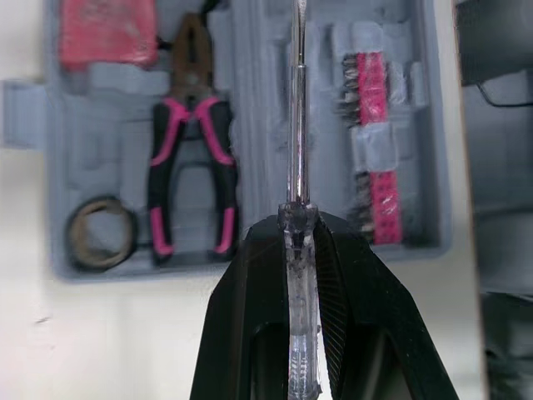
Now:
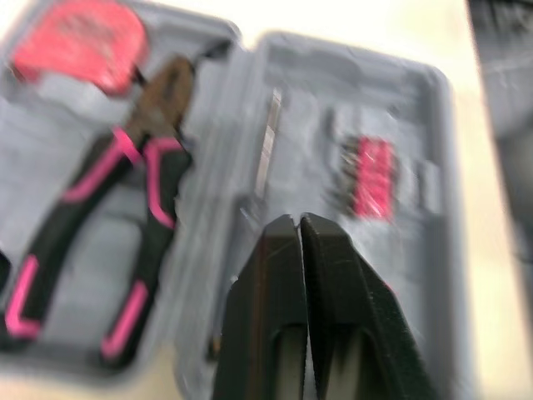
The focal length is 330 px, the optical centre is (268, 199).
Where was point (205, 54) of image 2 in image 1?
[208, 5]
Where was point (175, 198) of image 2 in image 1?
[230, 146]
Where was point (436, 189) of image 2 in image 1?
[421, 84]
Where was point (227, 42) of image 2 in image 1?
out of view
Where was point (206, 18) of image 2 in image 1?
out of view
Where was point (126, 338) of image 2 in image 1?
[231, 242]
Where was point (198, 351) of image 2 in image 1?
hidden
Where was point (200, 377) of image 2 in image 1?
hidden
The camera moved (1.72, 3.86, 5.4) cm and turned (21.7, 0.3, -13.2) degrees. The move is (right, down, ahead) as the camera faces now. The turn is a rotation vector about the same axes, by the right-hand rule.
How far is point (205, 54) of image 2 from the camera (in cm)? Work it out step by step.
Same point in image 1: (208, 5)
Lens distortion: small
Without the rotation = (208, 5) rotated by (-21.7, -0.3, 13.2) degrees = (241, 140)
Parallax in y = 140 - 54 = 86 px
Pixels from centre = 140 - 199 = -59 px
Depth = (focal length * move down - pixels from centre * move ahead) / parallax = (330 * 3.86 - (-59) * 5.4) / 86 = (1273.8 - (-318.6)) / 86 = 1592.4 / 86 = 18.5 cm
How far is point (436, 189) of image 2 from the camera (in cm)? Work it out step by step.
Same point in image 1: (421, 84)
Lens distortion: small
Without the rotation = (421, 84) rotated by (-21.7, -0.3, 13.2) degrees = (421, 248)
Parallax in y = 248 - 189 = 59 px
Pixels from centre = 248 - 199 = 49 px
Depth = (focal length * move down - pixels from centre * move ahead) / parallax = (330 * 3.86 - 49 * 5.4) / 59 = (1273.8 - 264.6) / 59 = 1009.2 / 59 = 17.1 cm
